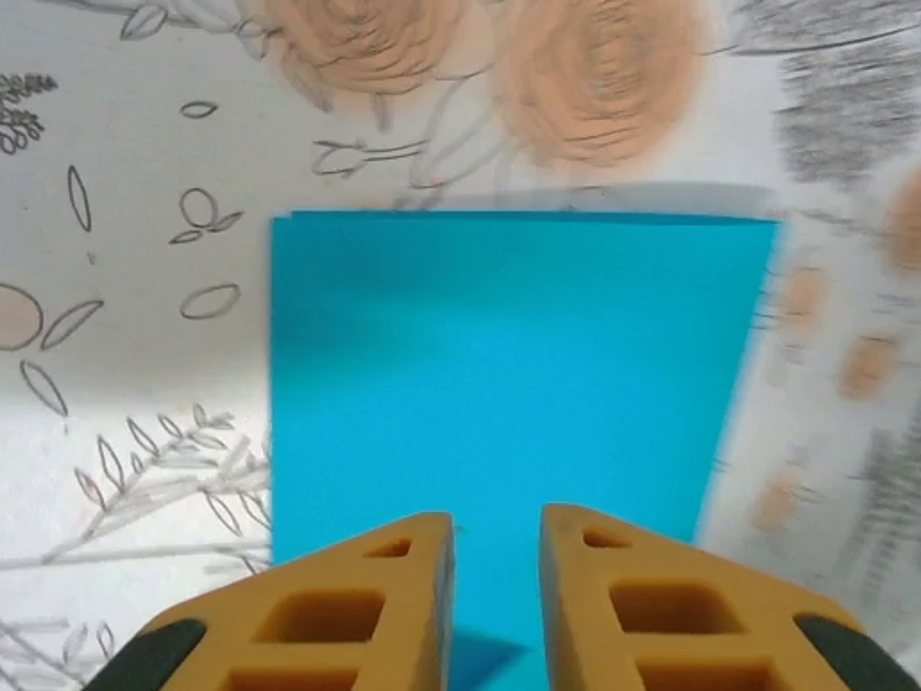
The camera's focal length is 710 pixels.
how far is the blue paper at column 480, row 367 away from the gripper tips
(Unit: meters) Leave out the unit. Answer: 0.038
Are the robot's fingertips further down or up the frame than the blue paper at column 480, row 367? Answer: down
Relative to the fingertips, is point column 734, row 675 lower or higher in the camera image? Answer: lower
